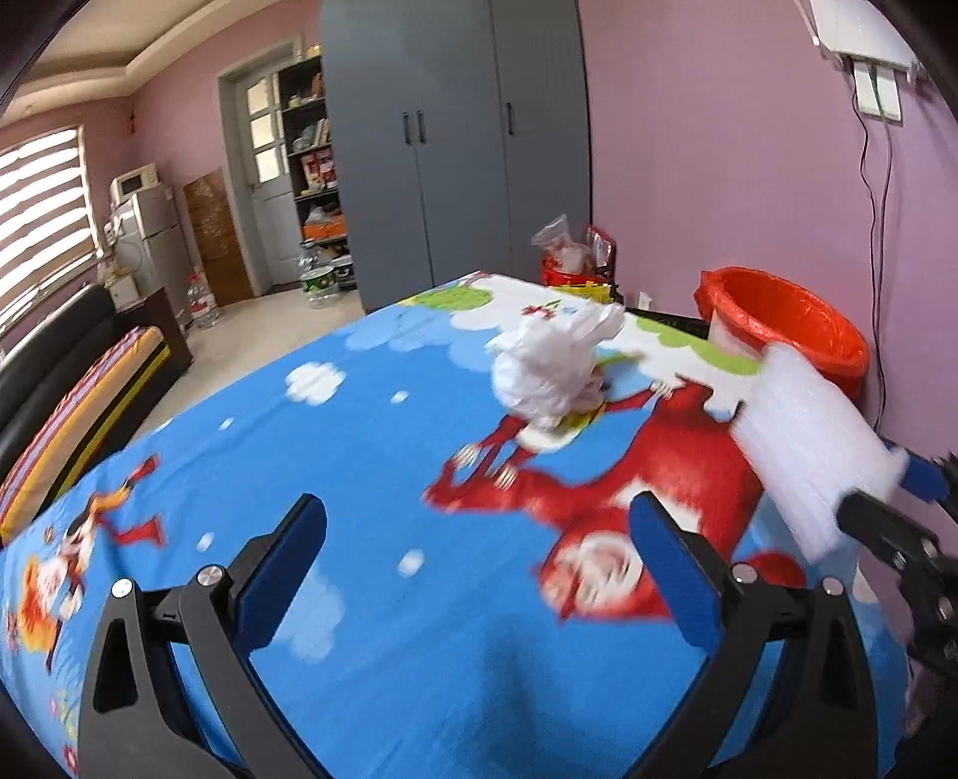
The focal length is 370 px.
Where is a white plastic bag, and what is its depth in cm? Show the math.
Location: (543, 366)
Opposite edges: (551, 319), (572, 411)
Span in pixels = √((572 − 551)² + (411 − 319)²) = 94 px
Real span ≈ 7.0 cm
Depth = focal length × real span ÷ span in pixels = 370 × 7.0 ÷ 94 = 27.6 cm
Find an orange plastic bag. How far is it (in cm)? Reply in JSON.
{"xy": [760, 307], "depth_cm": 45.6}
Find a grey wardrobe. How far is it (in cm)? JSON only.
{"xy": [457, 106], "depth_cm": 128.6}
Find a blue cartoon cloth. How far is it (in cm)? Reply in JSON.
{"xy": [477, 623], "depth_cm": 16.3}
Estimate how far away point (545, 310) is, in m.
0.438
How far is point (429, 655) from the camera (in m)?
0.150
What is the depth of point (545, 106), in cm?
128.3
